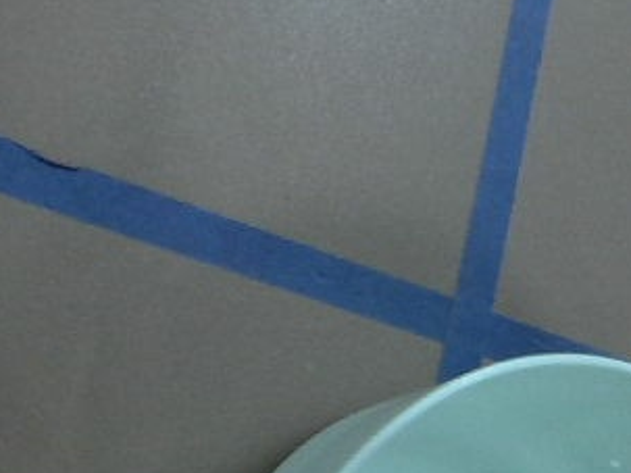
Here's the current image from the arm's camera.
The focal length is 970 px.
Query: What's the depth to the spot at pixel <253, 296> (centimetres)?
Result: 18.9cm.
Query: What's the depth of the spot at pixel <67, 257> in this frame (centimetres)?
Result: 17.4cm.
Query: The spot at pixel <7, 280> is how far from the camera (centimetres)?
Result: 16.8cm.
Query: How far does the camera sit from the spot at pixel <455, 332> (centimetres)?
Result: 20.8cm.
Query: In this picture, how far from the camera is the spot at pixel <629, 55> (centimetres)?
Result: 23.5cm.
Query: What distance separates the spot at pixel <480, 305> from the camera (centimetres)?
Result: 21.1cm.
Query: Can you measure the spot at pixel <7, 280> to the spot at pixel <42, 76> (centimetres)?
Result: 3.8cm.
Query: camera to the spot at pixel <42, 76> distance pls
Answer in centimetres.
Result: 17.4cm.
